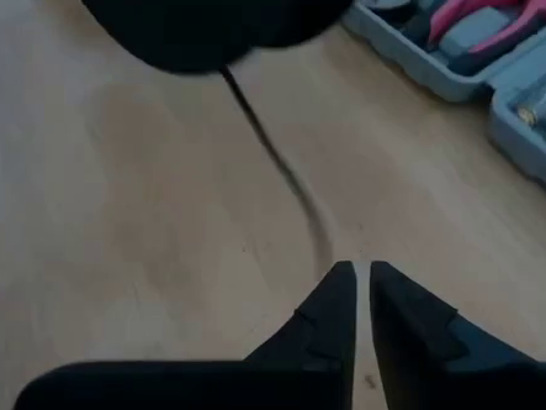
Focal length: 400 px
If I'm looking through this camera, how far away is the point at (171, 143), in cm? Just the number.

22.2

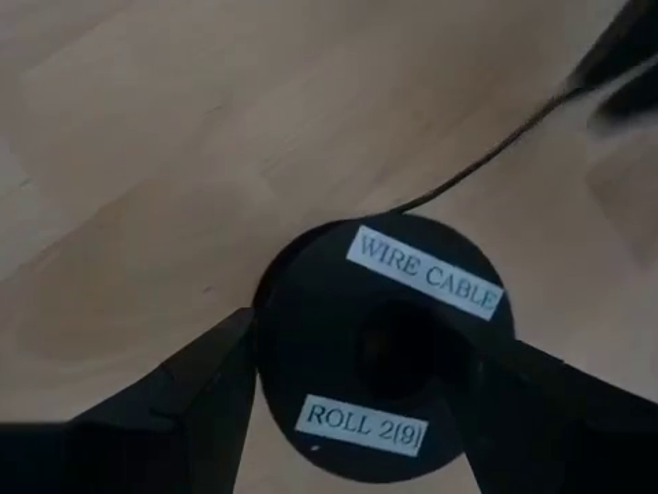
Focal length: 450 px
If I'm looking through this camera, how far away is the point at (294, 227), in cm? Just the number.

13.8

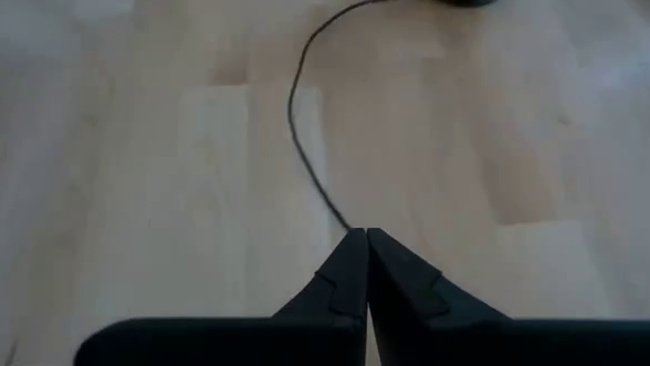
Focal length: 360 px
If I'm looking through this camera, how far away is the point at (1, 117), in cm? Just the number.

22.3

